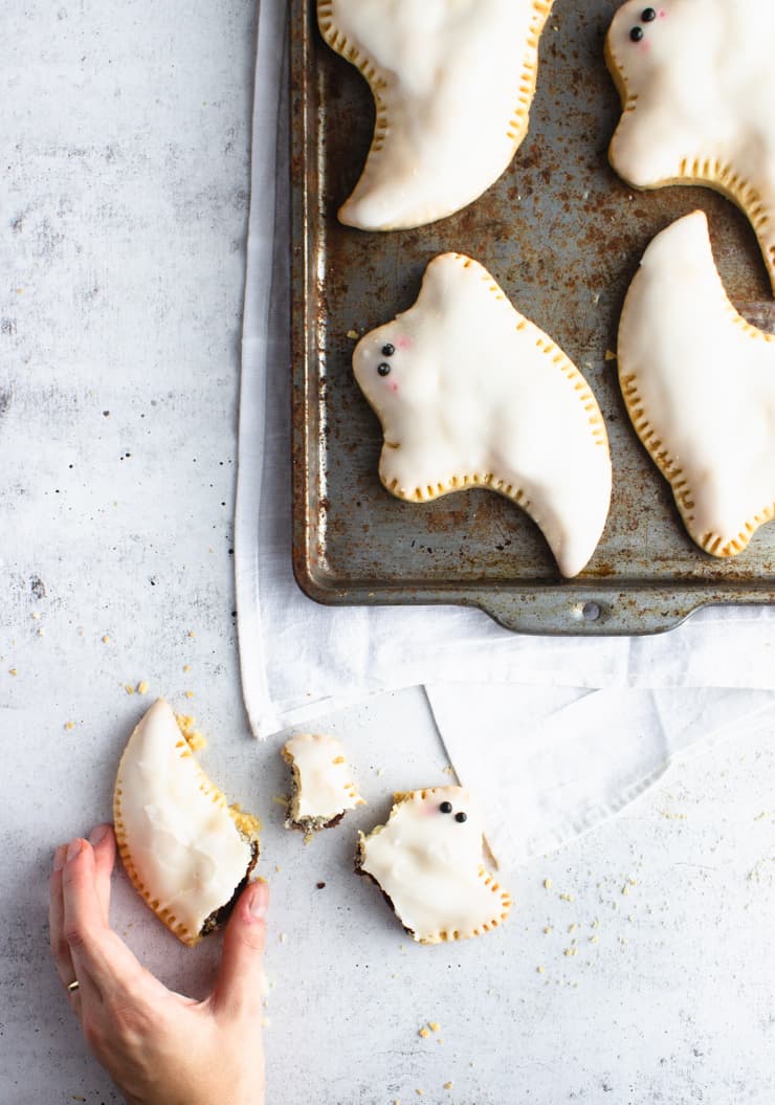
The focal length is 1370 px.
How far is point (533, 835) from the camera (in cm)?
63.8
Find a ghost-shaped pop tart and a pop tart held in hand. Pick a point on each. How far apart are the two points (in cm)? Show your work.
Ghost-shaped pop tart: at (488, 407), depth ≈ 59.2 cm
Pop tart held in hand: at (179, 829), depth ≈ 62.3 cm
Difference in the image plane ≈ 23.4 cm
Depth difference = 62.3 − 59.2 = 3.1 cm
Straight-line distance = √(difference in the image plane² + depth difference²) = √(23.4² + 3.1²) = 23.6 cm
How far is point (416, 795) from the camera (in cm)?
63.4
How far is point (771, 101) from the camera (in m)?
0.582
